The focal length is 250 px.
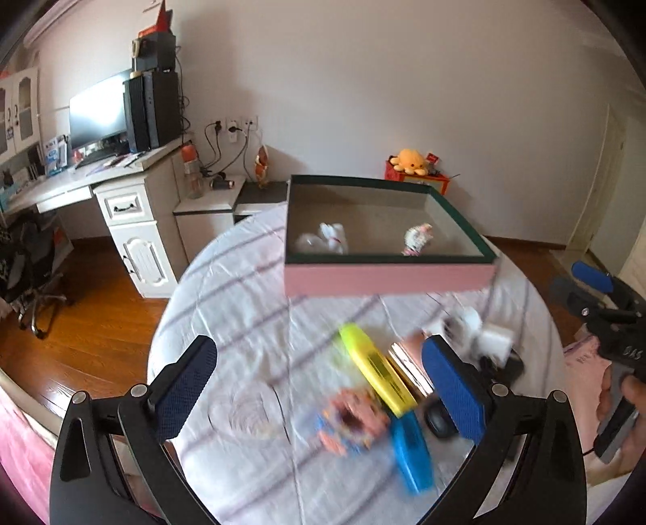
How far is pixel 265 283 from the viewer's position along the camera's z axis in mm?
293

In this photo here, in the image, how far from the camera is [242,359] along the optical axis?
0.696 feet

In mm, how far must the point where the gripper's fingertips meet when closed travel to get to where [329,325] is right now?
126

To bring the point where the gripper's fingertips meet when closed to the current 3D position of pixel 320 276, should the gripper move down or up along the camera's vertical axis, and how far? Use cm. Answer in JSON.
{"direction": "up", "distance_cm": 2.3}

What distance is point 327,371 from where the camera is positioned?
212 millimetres

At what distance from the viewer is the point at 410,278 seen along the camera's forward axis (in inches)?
10.91

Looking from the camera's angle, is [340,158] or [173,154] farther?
[340,158]

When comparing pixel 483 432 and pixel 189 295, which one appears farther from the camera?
pixel 189 295

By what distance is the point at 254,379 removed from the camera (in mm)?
198

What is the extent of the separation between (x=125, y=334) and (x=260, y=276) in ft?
3.78

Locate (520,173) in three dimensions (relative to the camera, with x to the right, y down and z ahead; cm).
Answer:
(160.3, -72.9, 136.7)

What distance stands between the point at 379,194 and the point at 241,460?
46.0cm

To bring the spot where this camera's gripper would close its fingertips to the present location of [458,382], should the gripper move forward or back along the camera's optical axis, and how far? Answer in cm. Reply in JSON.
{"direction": "back", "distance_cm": 6.0}

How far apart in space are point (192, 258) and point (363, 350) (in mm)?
1202

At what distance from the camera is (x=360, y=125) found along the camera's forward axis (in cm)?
118.4

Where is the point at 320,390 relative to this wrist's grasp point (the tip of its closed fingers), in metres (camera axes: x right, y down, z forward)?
(0.004, 0.073, 0.066)

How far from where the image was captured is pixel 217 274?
0.974 feet

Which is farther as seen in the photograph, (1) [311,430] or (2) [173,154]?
(2) [173,154]

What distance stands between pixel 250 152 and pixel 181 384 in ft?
4.45

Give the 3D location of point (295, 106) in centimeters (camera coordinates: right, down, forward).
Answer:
(-11.1, -82.1, 108.9)

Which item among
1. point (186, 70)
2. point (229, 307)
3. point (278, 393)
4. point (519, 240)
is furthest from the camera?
point (519, 240)

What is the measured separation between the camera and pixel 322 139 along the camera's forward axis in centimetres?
122.1

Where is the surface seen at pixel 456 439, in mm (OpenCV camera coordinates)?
(123, 152, 153)

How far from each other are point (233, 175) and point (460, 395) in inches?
56.53

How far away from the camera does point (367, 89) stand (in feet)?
3.45

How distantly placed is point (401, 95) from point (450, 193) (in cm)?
74.5

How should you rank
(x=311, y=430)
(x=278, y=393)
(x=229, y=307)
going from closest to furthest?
(x=311, y=430) → (x=278, y=393) → (x=229, y=307)
